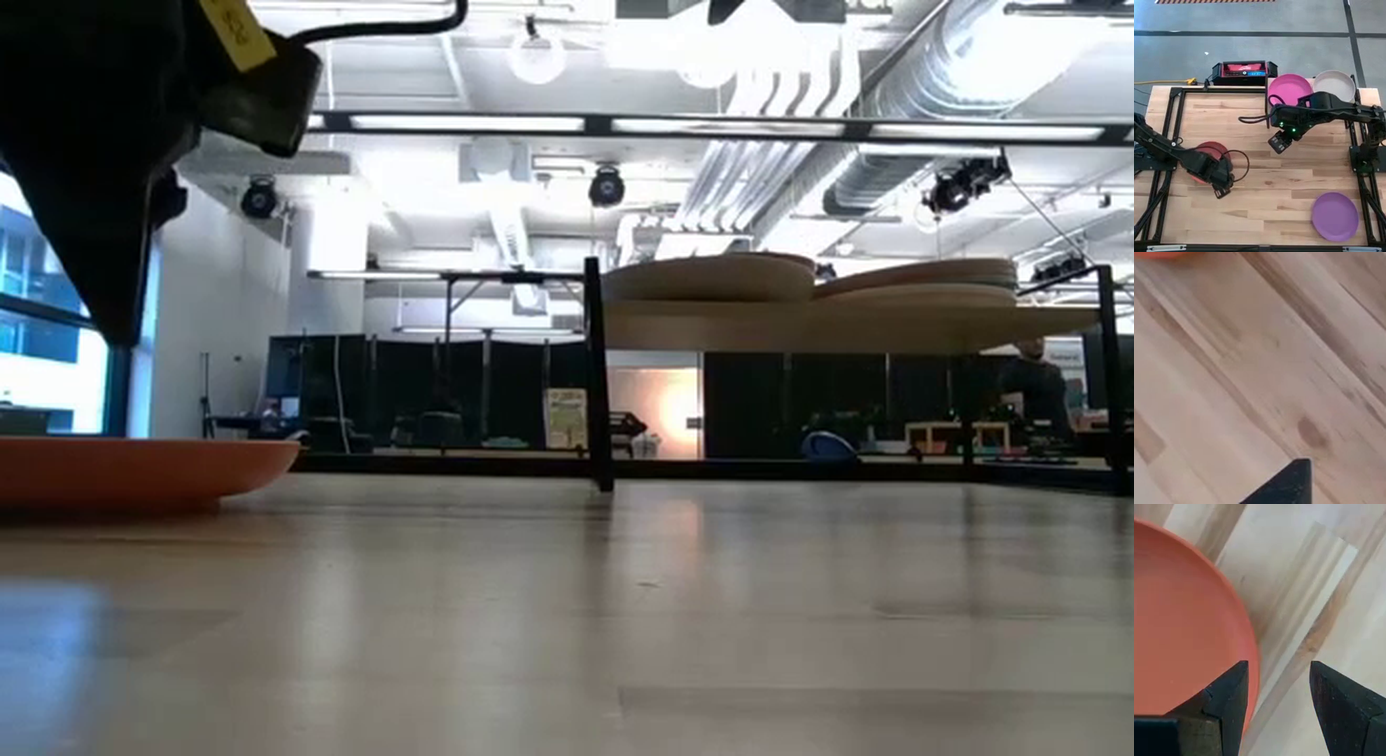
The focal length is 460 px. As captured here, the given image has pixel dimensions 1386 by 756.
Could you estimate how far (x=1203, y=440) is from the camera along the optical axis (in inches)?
17.58

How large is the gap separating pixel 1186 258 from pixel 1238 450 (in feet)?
0.608

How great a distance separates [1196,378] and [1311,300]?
5.26 inches

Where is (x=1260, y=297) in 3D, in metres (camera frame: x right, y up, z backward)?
(0.002, 0.072, -0.416)

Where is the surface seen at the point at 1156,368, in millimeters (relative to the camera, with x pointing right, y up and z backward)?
(-97, 8, -462)

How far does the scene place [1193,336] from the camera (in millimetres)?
445

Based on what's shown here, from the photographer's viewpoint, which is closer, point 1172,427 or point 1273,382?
point 1273,382

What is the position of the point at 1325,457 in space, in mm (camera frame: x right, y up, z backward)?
(59, -71, -400)

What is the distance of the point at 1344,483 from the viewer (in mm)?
394

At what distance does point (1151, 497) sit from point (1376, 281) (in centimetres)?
30.5

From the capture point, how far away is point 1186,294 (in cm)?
44.5

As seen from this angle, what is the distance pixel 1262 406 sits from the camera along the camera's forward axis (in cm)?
42.1

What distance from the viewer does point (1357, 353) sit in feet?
1.258

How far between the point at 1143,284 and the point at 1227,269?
89 millimetres

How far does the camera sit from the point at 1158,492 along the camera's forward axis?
1.540 ft

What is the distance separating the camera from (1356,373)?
0.385m

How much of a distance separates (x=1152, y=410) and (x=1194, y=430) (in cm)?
4.9

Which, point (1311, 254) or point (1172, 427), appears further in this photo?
point (1172, 427)

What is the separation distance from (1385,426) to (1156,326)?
0.238 m

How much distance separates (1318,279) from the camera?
0.394 metres
